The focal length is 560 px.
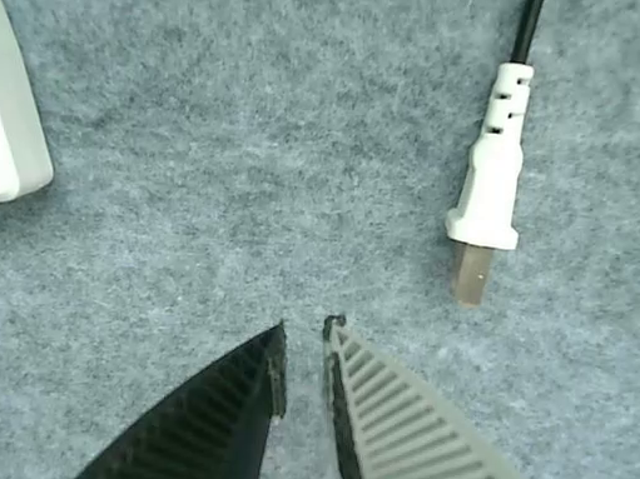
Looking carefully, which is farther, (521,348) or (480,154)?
(521,348)

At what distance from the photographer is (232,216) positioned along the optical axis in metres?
0.144

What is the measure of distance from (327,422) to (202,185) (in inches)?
3.09

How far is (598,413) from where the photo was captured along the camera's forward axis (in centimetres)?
16.2

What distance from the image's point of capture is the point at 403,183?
13.9cm

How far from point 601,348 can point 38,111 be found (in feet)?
0.514

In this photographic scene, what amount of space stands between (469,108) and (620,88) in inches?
1.30

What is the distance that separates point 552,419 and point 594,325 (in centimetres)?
3.1

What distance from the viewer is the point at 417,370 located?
0.520 feet

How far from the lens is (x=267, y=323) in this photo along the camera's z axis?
0.154m

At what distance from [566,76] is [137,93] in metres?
0.098

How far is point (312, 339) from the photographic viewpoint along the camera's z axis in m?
0.155

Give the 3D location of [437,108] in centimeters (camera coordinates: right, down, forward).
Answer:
(2.7, -3.0, 13.3)

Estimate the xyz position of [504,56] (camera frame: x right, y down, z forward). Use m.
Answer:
(0.041, -0.040, 0.128)

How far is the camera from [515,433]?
16.5cm

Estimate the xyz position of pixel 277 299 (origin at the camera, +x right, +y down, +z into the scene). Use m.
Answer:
(-0.011, 0.016, 0.151)

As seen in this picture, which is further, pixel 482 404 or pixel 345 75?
pixel 482 404

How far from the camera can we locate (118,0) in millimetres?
126

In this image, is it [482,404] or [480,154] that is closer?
[480,154]

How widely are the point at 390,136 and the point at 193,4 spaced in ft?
0.174

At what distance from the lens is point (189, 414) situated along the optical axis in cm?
10.0

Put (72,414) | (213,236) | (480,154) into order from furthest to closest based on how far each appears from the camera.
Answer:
(72,414)
(213,236)
(480,154)

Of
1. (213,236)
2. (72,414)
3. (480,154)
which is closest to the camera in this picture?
(480,154)
